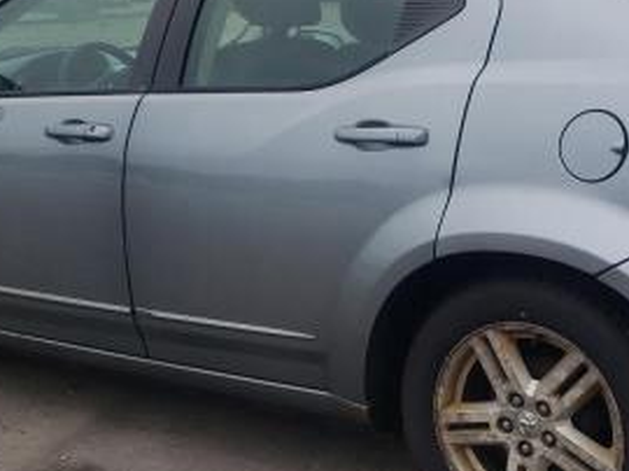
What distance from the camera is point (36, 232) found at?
3717mm

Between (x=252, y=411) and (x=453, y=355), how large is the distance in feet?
4.19

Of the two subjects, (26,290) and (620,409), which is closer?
(620,409)

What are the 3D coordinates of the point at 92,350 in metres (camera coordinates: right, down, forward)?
(-0.66, 0.35, 3.74)

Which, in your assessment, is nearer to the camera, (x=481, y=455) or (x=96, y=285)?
(x=481, y=455)

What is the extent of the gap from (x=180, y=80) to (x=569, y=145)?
48.4 inches

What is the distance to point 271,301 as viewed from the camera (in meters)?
3.22

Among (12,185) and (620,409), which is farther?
(12,185)

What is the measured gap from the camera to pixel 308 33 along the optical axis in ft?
10.7

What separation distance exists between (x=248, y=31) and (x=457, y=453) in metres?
1.29

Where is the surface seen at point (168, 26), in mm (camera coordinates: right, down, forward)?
(-410, -592, 3522)

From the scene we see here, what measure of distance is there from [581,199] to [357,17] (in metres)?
0.86

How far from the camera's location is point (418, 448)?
121 inches

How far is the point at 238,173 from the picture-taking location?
10.6 feet

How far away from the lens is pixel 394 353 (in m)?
3.16

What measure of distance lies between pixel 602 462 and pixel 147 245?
4.62 feet

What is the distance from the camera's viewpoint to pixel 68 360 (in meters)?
3.86

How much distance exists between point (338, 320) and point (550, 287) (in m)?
0.59

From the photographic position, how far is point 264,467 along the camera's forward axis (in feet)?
11.9

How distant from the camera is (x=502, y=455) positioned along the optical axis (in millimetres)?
2988

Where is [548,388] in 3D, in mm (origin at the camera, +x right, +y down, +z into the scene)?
(545, 355, 2804)
